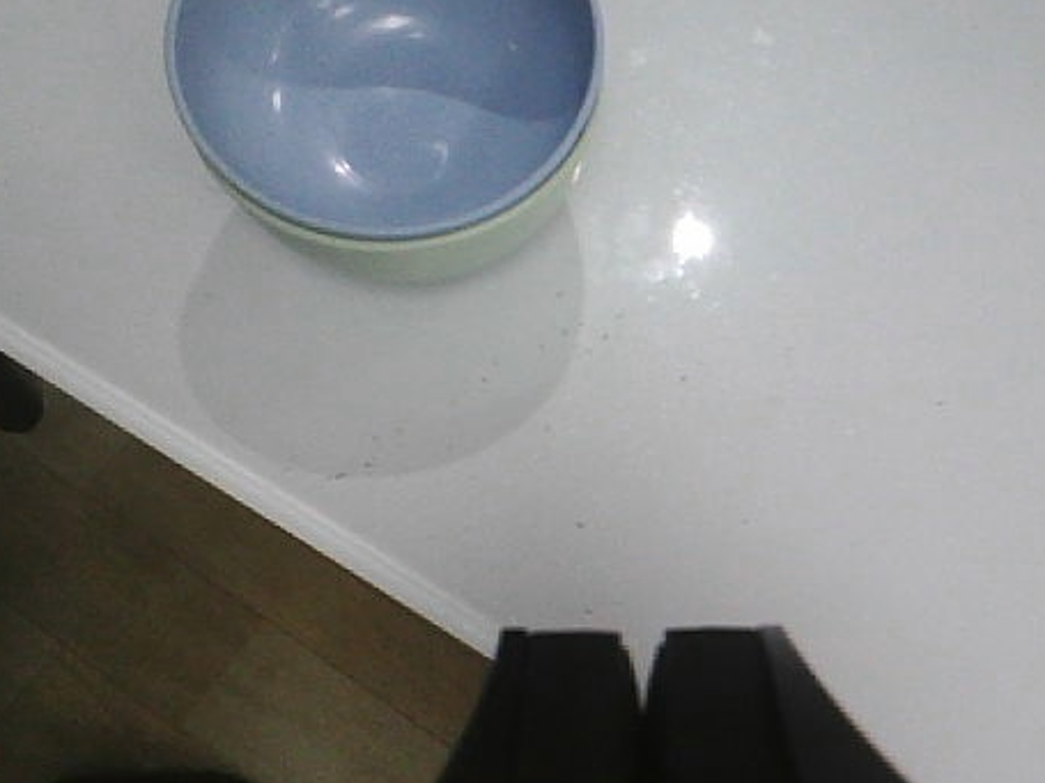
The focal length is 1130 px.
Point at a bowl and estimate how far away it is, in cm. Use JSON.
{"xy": [386, 51], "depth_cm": 41.4}
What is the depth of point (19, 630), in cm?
116.3
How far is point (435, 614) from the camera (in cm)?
35.6
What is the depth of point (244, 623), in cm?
116.9
